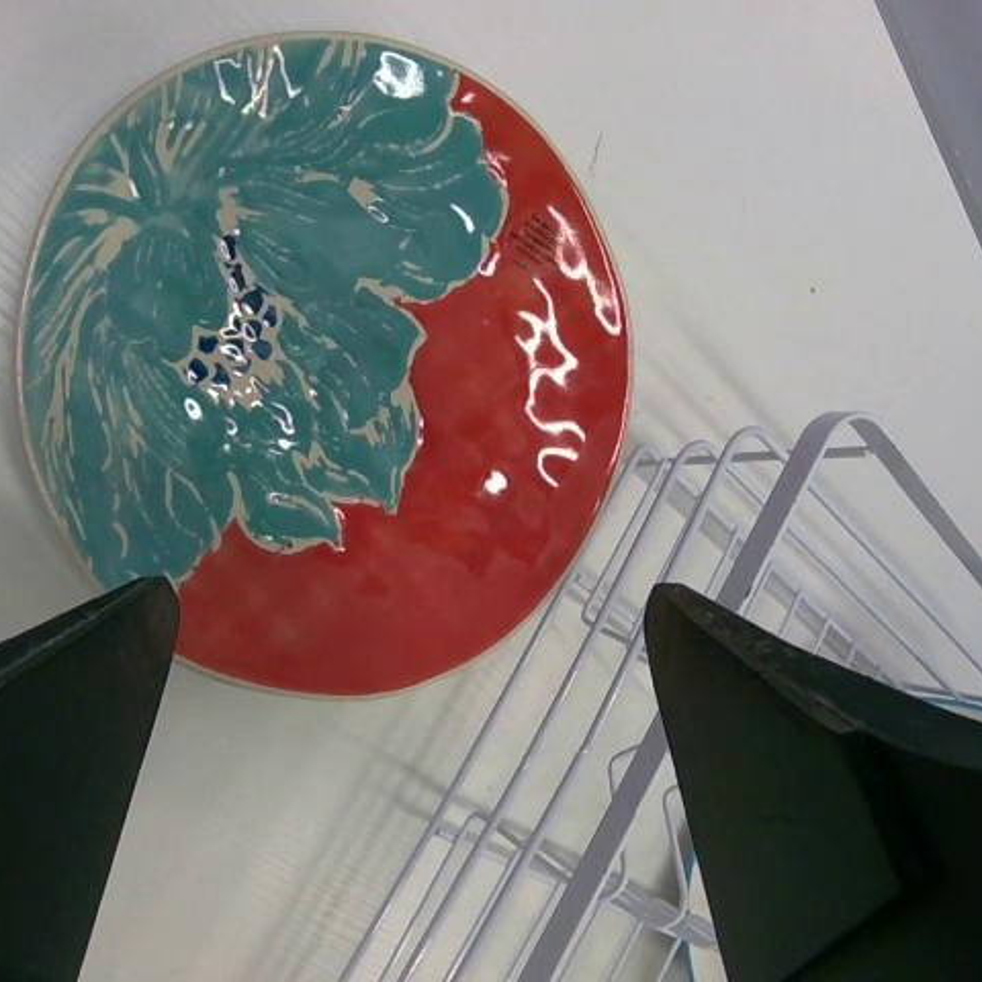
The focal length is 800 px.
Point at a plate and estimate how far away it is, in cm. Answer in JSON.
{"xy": [328, 342], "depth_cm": 26.9}
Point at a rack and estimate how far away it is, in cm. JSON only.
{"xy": [485, 870], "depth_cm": 34.1}
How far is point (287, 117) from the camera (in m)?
0.244
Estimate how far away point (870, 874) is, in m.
0.073
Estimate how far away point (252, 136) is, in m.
0.241
